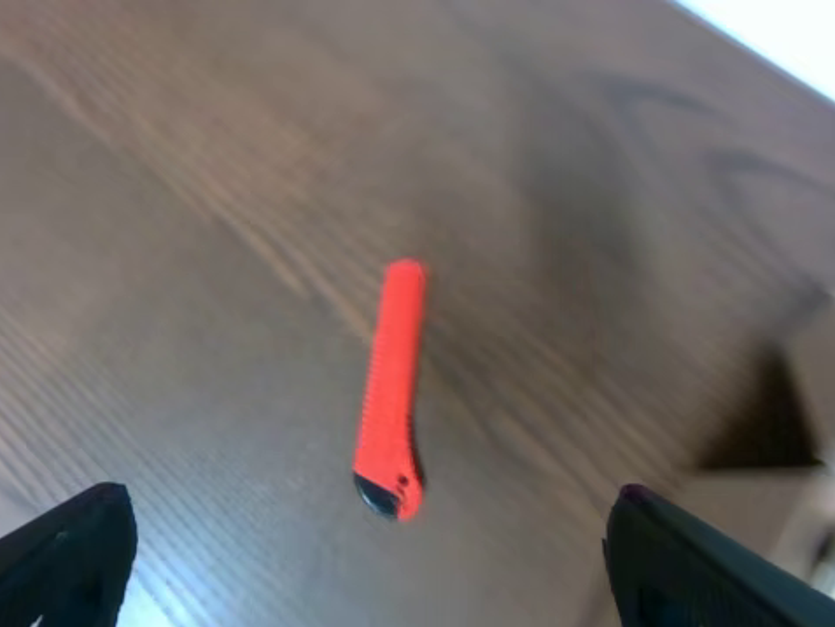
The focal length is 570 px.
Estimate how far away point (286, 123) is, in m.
0.372
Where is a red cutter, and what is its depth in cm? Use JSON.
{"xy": [391, 389], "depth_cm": 31.4}
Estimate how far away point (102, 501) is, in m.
0.086
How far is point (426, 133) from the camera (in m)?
0.375
